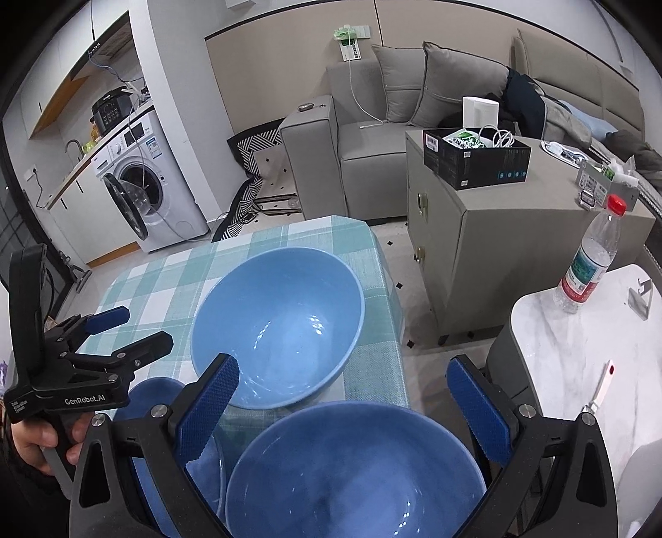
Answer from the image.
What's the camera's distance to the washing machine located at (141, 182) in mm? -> Roughly 984 mm from the viewpoint.
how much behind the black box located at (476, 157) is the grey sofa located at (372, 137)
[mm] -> Something like 644 mm.
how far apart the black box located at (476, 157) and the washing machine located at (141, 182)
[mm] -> Close to 1531 mm.
